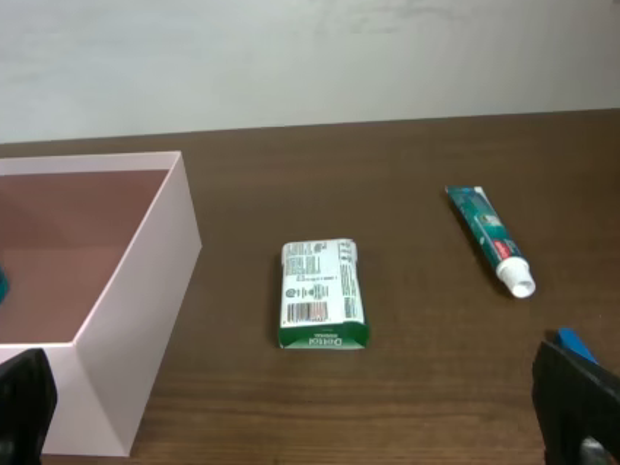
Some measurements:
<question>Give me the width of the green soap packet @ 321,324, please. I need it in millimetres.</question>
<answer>Just about 51 millimetres.</answer>
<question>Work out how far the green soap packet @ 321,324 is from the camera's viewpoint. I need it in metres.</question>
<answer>I'd estimate 0.291 metres.</answer>
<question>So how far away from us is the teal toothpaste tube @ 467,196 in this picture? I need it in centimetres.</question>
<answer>Estimated at 42.0 centimetres.</answer>
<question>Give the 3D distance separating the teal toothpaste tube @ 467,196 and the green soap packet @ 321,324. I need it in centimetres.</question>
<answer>That's roughly 20.7 centimetres.</answer>
